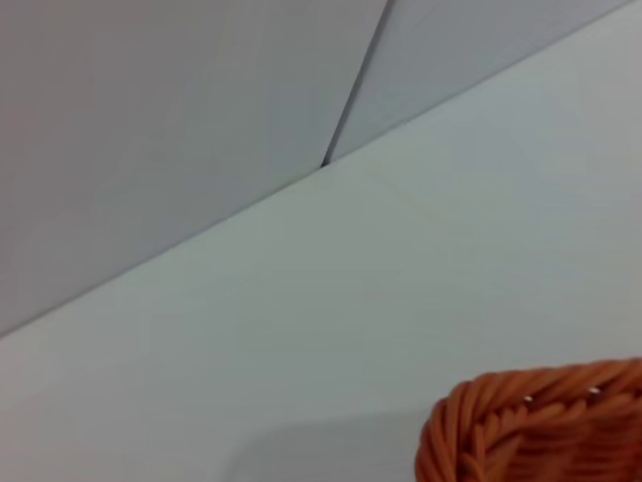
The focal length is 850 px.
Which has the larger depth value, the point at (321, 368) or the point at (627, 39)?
The point at (627, 39)
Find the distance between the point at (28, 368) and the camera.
Approx. 0.28 m
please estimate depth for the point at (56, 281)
Approx. 0.29 m
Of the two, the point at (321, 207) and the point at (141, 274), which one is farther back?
The point at (321, 207)
